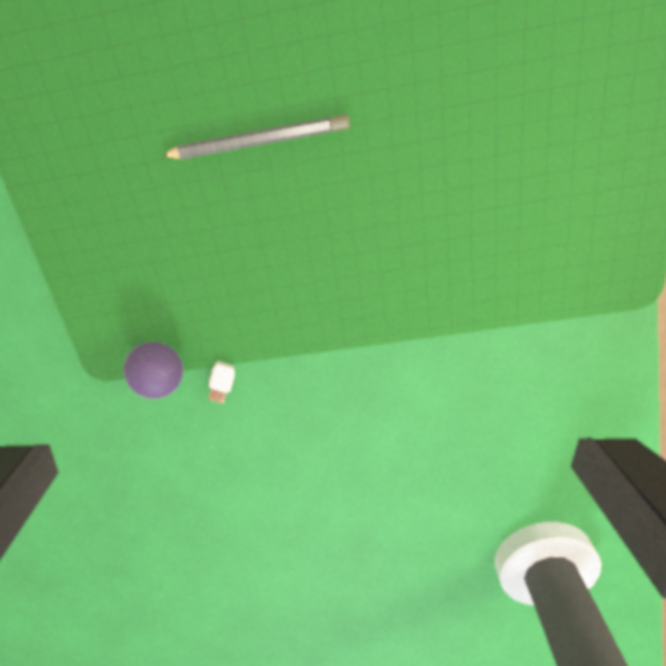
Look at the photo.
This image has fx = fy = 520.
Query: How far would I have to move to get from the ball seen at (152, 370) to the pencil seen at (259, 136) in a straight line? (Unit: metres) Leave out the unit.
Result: 0.170
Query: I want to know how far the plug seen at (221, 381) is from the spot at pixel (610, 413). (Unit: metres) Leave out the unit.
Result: 0.313
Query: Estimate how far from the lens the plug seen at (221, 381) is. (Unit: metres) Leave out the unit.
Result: 0.400
